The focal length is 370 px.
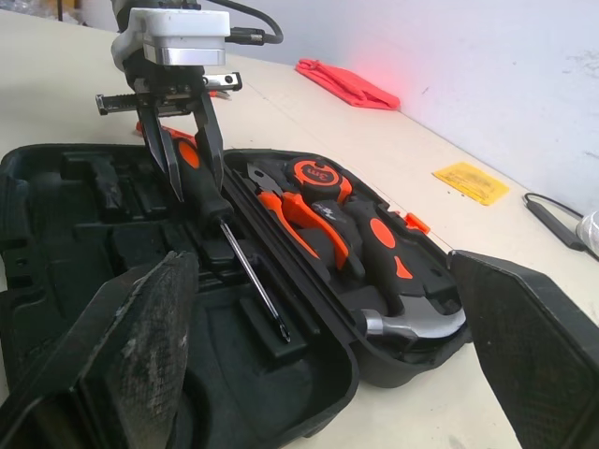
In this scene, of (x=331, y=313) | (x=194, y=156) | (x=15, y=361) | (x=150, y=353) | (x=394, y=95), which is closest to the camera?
(x=150, y=353)

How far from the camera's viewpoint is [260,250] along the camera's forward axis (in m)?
0.237

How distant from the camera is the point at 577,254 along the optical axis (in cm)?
48.2

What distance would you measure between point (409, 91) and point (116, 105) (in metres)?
0.714

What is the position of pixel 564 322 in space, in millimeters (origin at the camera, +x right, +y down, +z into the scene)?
(44, 16, 60)

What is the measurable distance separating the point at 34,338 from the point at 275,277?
0.120 meters

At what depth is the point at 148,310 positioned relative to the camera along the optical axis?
6.5cm

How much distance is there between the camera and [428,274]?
0.273 meters

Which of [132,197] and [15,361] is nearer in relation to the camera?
[15,361]

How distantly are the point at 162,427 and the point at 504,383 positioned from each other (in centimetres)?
7.0

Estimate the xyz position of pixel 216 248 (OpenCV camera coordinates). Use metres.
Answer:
(-0.053, 0.014, 0.230)

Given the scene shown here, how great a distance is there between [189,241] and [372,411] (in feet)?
0.484

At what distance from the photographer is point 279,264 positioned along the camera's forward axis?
0.224 metres

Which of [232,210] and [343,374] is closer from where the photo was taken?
[343,374]

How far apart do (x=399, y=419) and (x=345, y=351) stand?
0.182 feet

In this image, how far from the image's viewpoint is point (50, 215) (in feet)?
0.726

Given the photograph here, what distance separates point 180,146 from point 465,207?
0.383m

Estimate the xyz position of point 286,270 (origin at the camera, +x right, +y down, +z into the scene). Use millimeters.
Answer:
(-9, 27, 219)

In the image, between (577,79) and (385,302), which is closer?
(385,302)

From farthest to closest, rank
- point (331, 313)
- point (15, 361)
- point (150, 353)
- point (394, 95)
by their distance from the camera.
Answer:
point (394, 95) > point (331, 313) > point (15, 361) > point (150, 353)

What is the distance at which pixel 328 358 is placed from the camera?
0.614 feet

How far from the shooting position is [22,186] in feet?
0.759

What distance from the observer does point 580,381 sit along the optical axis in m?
0.056
